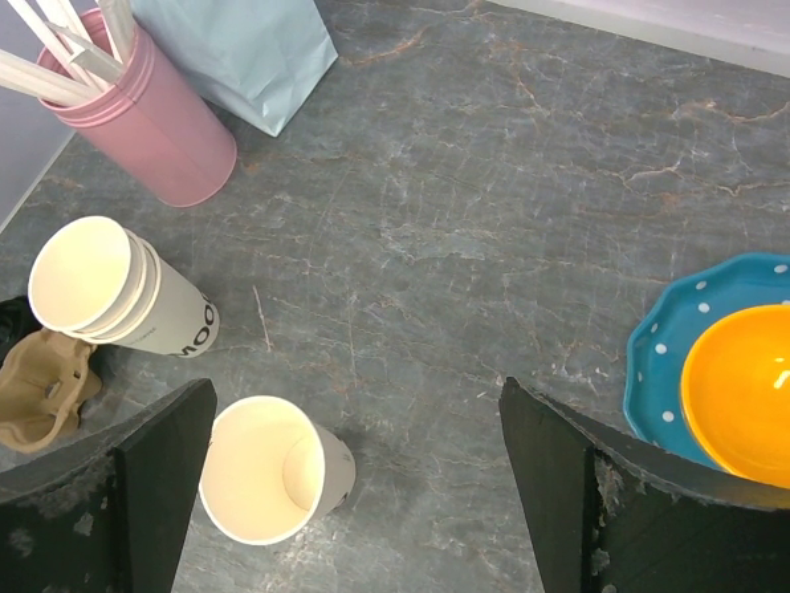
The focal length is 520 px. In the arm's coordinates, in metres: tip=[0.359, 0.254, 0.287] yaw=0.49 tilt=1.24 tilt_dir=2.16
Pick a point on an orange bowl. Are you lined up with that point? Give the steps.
Orange bowl: pixel (734, 377)
Where the gripper would land if it went straight down: (456, 467)
Offset right in the picture: about 0.183 m
Offset up in the picture: about 0.045 m
Picture right, in the arm's axes = (cos(yaw), sin(yaw)) = (cos(0.49), sin(0.49)) = (0.882, 0.471)
Picture up, in the arm's axes = (-sin(yaw), cos(yaw)) = (-0.471, 0.882)
Move = offset right * picture right + offset up * picture up = 0.183 * (0.882, 0.471) + 0.045 * (-0.471, 0.882) = (0.140, 0.126) m
Goal = tip + move = (0.359, 0.254) + (0.140, 0.126) = (0.499, 0.380) m
Length of the move = sqrt(0.140^2 + 0.126^2) = 0.188 m
Lined up (within 0.02 m)? 0.188 >= 0.02, so no
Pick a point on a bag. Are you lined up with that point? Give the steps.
Bag: pixel (255, 56)
Where the gripper would land if it went straight down: (456, 467)
Offset right in the picture: about -0.145 m
Offset up in the picture: about 0.354 m
Picture right, in the arm's axes = (cos(yaw), sin(yaw)) = (cos(0.49), sin(0.49)) = (0.882, 0.471)
Picture up, in the arm's axes = (-sin(yaw), cos(yaw)) = (-0.471, 0.882)
Move = offset right * picture right + offset up * picture up = -0.145 * (0.882, 0.471) + 0.354 * (-0.471, 0.882) = (-0.295, 0.244) m
Goal = tip + move = (0.359, 0.254) + (-0.295, 0.244) = (0.064, 0.498) m
Length of the move = sqrt((-0.295)^2 + 0.244^2) = 0.383 m
Lined up (within 0.02 m)? 0.383 >= 0.02, so no
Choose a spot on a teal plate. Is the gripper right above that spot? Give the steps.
Teal plate: pixel (753, 279)
Where the gripper would land if it went straight down: (456, 467)
Offset right in the picture: about 0.219 m
Offset up in the picture: about 0.120 m
Picture right, in the arm's axes = (cos(yaw), sin(yaw)) = (cos(0.49), sin(0.49)) = (0.882, 0.471)
Picture up, in the arm's axes = (-sin(yaw), cos(yaw)) = (-0.471, 0.882)
Move = offset right * picture right + offset up * picture up = 0.219 * (0.882, 0.471) + 0.120 * (-0.471, 0.882) = (0.137, 0.209) m
Goal = tip + move = (0.359, 0.254) + (0.137, 0.209) = (0.496, 0.463) m
Length of the move = sqrt(0.137^2 + 0.209^2) = 0.250 m
Lined up (within 0.02 m)? 0.250 >= 0.02, so no
